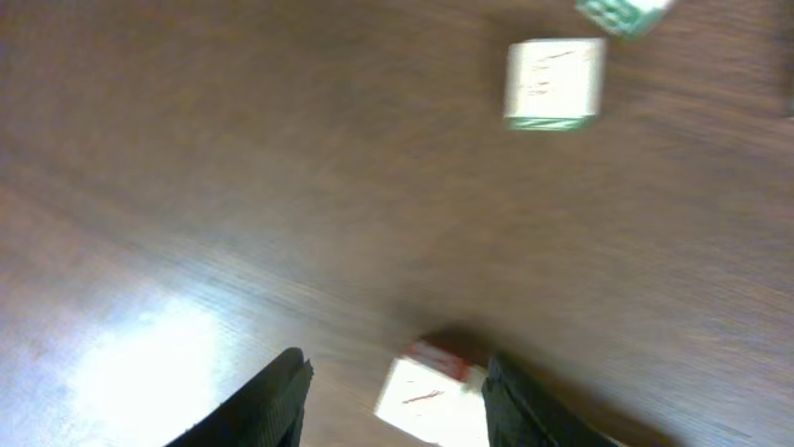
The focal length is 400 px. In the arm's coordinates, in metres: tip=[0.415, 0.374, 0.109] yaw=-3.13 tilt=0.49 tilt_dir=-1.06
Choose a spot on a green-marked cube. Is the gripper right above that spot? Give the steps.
Green-marked cube: at (555, 66)
Going straight down, the gripper lands at: (449, 289)
Error right in the image ~ 0.046 m
Error up in the image ~ 0.097 m
Image right, in the arm's axes = (cos(yaw), sin(yaw)) = (cos(-3.13), sin(-3.13)) = (-1.000, -0.012)
Image up, in the arm's axes = (-sin(yaw), cos(yaw)) = (0.012, -1.000)
Move = error right * image right + error up * image up = 0.046 * (-1.000, -0.012) + 0.097 * (0.012, -1.000) = (-0.045, -0.098) m
Goal = tip + move = (0.415, 0.374) + (-0.045, -0.098) = (0.370, 0.276) m
Distance to move = sqrt((-0.045)**2 + (-0.098)**2) = 0.108 m
Lined up (within 0.02 m)? 0.108 >= 0.02, so no
